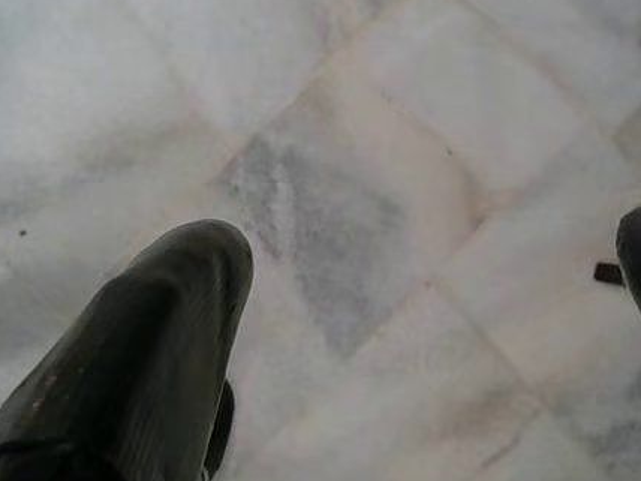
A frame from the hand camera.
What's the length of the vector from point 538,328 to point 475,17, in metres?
0.363 m

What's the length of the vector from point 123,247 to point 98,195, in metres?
0.061 m

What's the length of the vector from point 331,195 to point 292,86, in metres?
0.126 m

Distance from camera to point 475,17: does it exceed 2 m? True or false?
False

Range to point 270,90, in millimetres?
664 mm

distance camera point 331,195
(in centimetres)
66.8 cm

